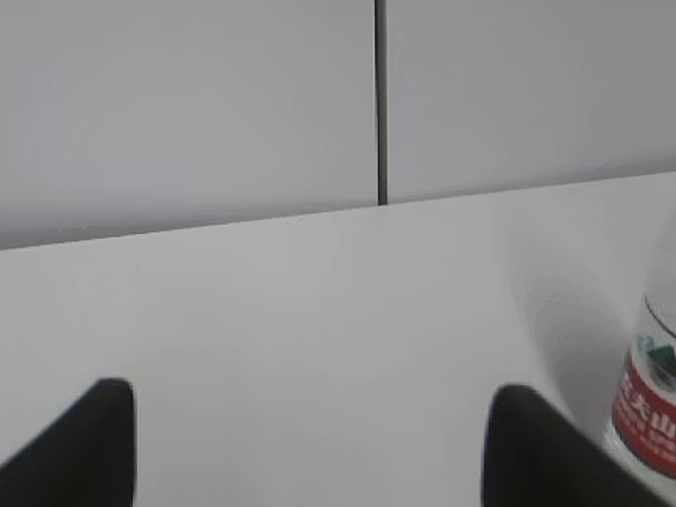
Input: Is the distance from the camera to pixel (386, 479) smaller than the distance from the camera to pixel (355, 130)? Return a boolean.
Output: True
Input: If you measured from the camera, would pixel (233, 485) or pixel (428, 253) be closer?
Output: Pixel (233, 485)
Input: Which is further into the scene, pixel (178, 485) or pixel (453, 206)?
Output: Pixel (453, 206)
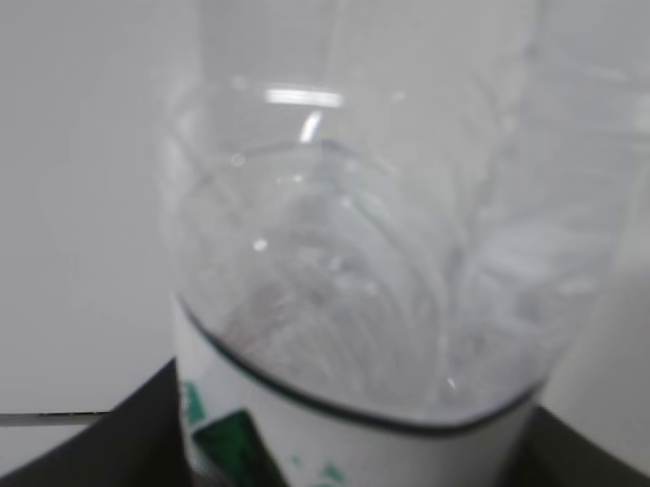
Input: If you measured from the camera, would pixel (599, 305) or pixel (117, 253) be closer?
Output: Pixel (599, 305)
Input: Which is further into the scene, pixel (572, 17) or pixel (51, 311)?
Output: Pixel (51, 311)
